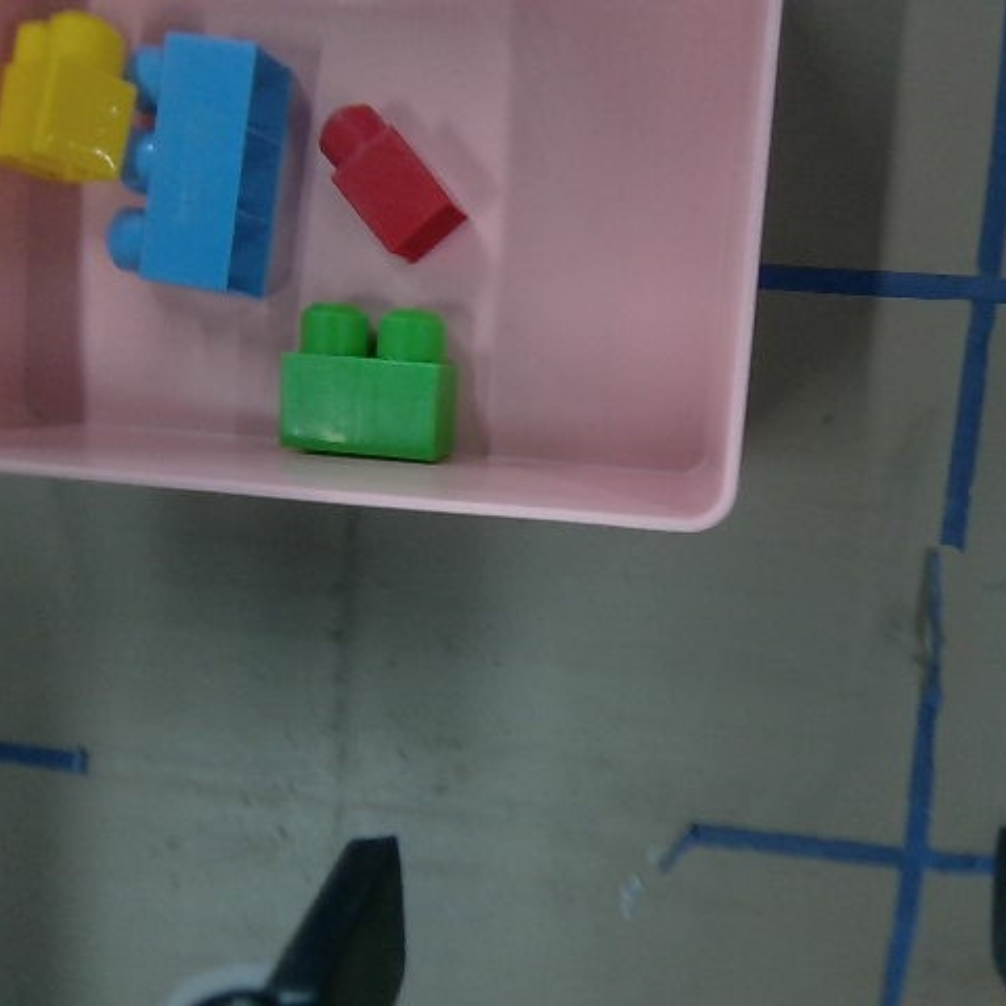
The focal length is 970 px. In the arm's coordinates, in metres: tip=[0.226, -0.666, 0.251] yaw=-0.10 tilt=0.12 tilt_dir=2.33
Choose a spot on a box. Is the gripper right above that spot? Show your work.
Box: pixel (596, 130)
Spot straight below the gripper: (706, 618)
Gap right in the picture ~ -0.039 m
Gap up in the picture ~ 0.200 m
Picture right, in the arm's axes = (cos(yaw), sin(yaw)) = (cos(-0.10), sin(-0.10)) = (0.995, -0.100)
Picture up, in the arm's axes = (-sin(yaw), cos(yaw)) = (0.100, 0.995)
Move = gap right * picture right + gap up * picture up = -0.039 * (0.995, -0.100) + 0.200 * (0.100, 0.995) = (-0.019, 0.203) m
Target = tip + move = (0.226, -0.666) + (-0.019, 0.203) = (0.207, -0.463) m
Distance to move = sqrt((-0.019)**2 + 0.203**2) = 0.204 m
Lined up (within 0.02 m)? 0.204 >= 0.02, so no
